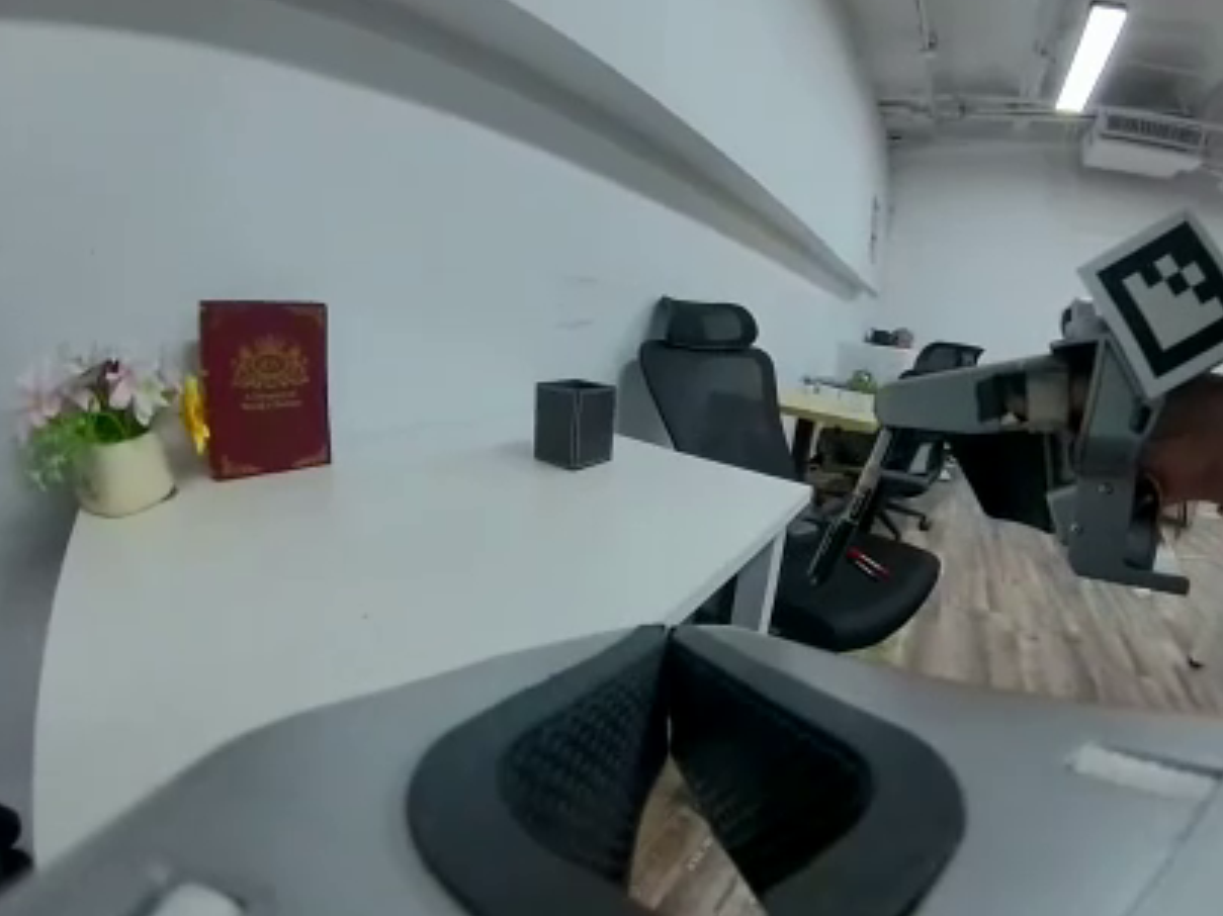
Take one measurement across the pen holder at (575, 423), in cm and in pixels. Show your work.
Physical span ≈ 11.6 cm
Opposite edges: (535, 424), (614, 424)
Span in the image = 614 - 535 = 79 px
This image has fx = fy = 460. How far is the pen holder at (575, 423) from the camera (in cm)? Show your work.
Depth = focal length · physical span / span in the image = 460 · 11.6 / 79 = 67.5 cm
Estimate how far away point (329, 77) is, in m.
0.50
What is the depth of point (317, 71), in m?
0.48
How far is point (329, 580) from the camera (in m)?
0.30
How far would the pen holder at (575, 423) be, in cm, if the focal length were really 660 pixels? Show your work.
Depth = focal length · physical span / span in the image = 660 · 11.6 / 79 = 96.9 cm
